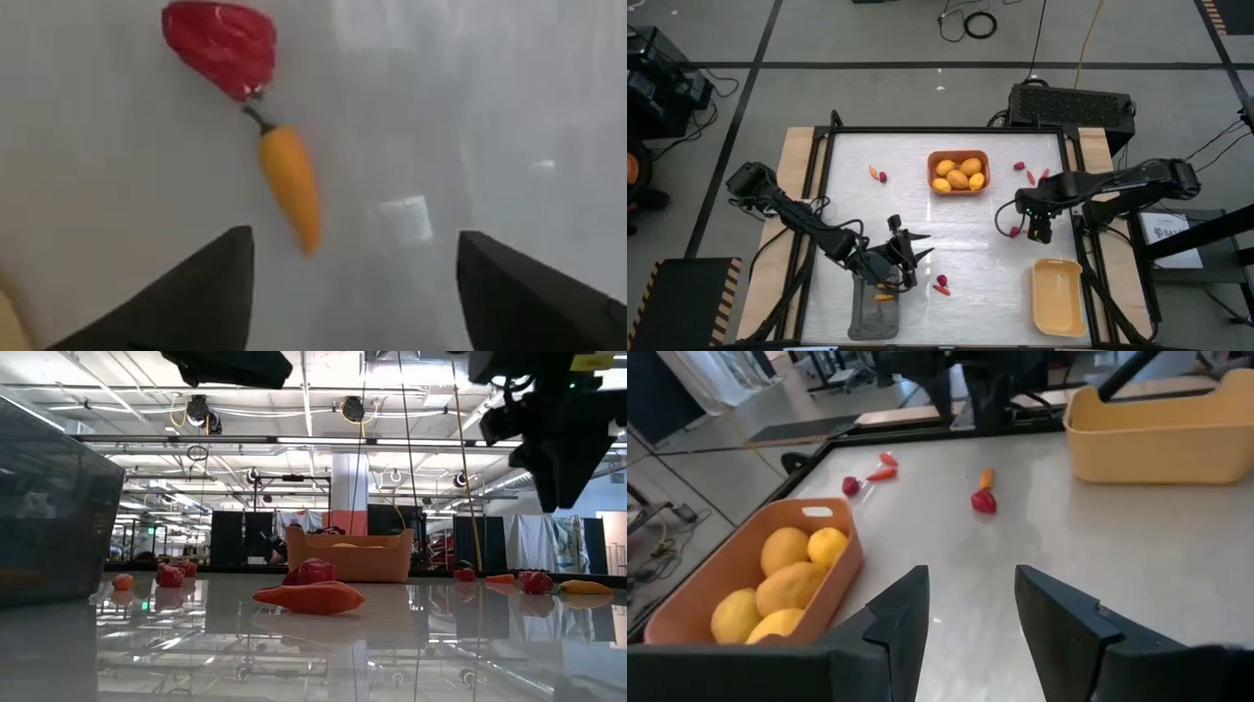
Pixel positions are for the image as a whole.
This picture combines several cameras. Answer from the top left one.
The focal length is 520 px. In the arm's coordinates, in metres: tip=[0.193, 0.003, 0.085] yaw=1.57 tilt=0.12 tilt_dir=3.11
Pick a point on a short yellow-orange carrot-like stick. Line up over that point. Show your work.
Short yellow-orange carrot-like stick: at (290, 183)
Going straight down, the gripper lands at: (342, 151)
Error right in the image ≈ -0.019 m
Error up in the image ≈ -0.010 m
Image right, in the arm's axes = (cos(yaw), sin(yaw)) = (cos(1.57), sin(1.57)) = (0.001, 1.000)
Image up, in the arm's axes = (-sin(yaw), cos(yaw)) = (-1.000, 0.001)
Move = error right × image right + error up × image up = -0.019 × (0.001, 1.000) + (-0.010) × (-1.000, 0.001) = (0.010, -0.019) m
New position = tip + move = (0.193, 0.003) + (0.010, -0.019) = (0.203, -0.016) m
Length of the move = √(0.010² + (-0.019)²) = 0.021 m
Lined up before the move (within 0.02 m)? 0.021 ≥ 0.02, so no
